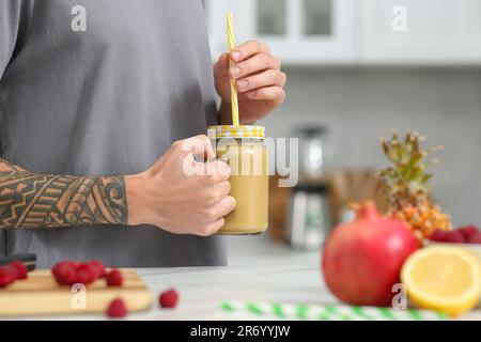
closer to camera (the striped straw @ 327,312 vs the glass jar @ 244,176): The striped straw
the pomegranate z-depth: 4ft
